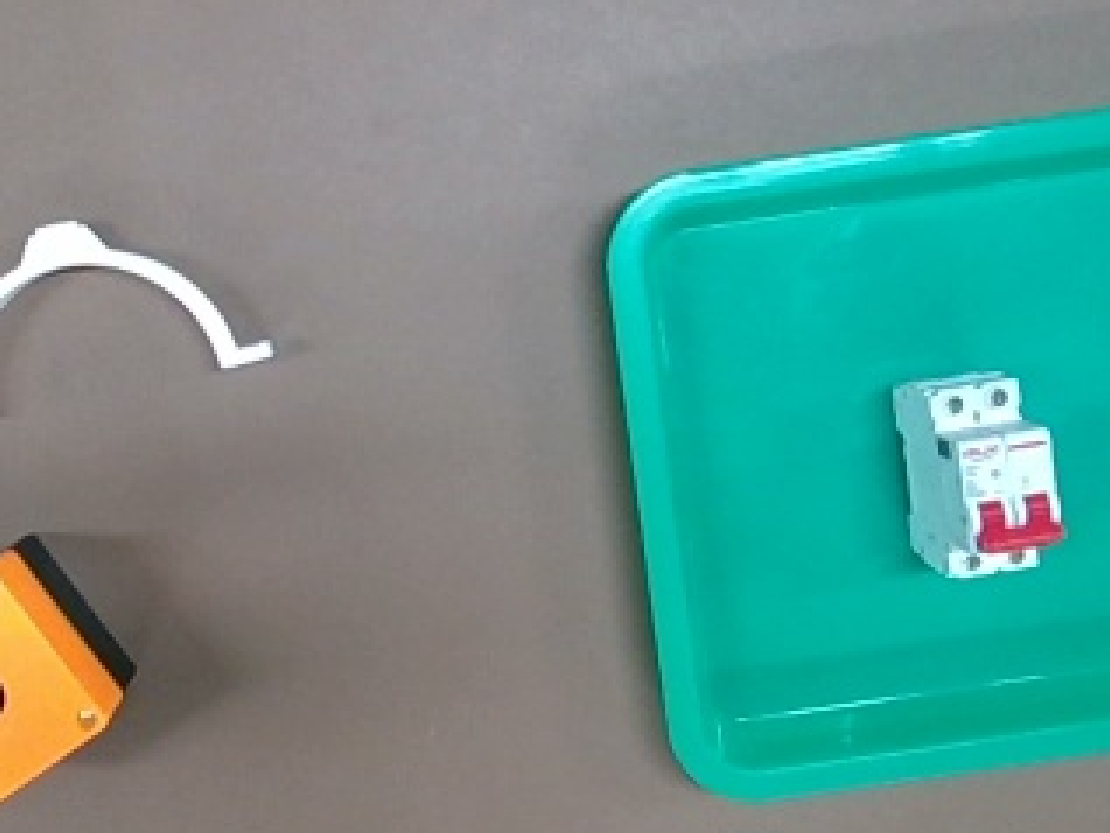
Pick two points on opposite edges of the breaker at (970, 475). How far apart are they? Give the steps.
Real span ≈ 5.9 cm
Edges: (910, 483), (1052, 465)
Span in pixels = sqrt((1052 - 910)^2 + (483 - 465)^2) = 143 px
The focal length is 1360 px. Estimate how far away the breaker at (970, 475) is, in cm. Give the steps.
Depth = focal length * real span / span in pixels = 1360 * 5.9 / 143 = 56.1 cm
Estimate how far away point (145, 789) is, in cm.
59.7
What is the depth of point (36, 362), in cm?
57.4
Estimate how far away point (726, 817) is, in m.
0.597
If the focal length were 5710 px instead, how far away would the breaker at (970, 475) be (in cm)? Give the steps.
Depth = focal length * real span / span in pixels = 5710 * 5.9 / 143 = 235.6 cm
